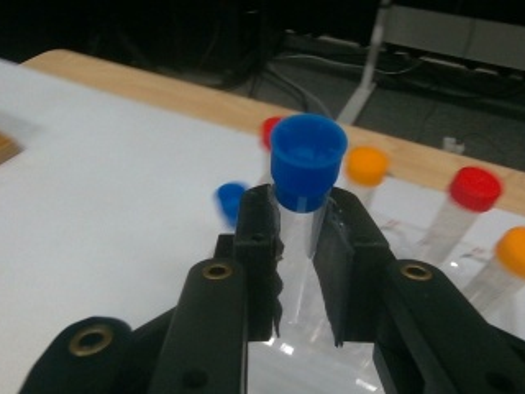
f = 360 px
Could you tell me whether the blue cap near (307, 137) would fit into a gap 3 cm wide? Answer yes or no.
Yes.
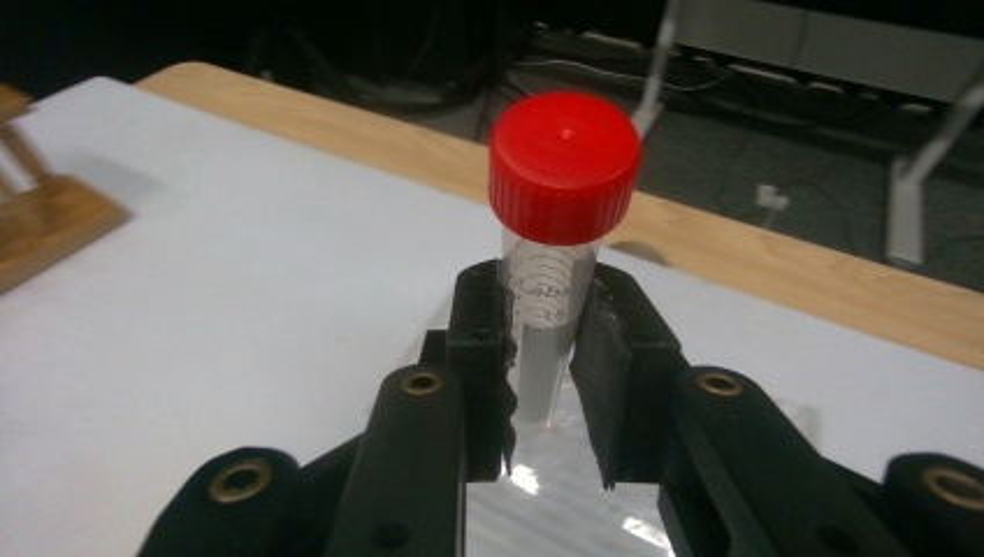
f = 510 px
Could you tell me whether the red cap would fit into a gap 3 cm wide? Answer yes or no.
Yes.
